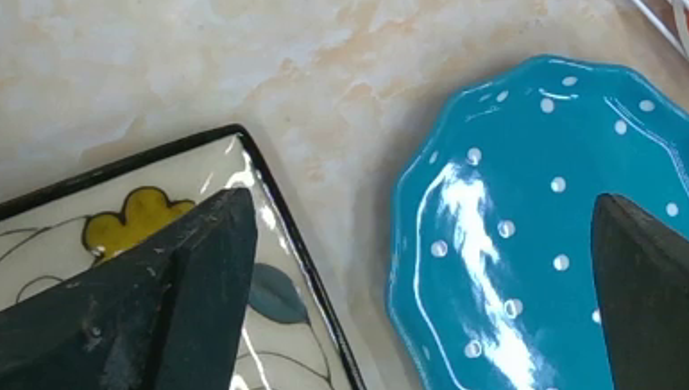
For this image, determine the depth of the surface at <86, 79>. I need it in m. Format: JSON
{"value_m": 0.340}
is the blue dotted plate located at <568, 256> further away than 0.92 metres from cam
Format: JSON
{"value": false}
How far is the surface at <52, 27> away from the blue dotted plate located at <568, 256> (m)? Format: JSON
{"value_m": 0.259}
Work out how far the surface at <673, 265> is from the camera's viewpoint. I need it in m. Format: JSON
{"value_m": 0.101}
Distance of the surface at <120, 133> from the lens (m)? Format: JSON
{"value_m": 0.342}
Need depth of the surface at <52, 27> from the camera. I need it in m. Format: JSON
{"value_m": 0.339}
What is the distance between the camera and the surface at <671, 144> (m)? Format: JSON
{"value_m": 0.388}
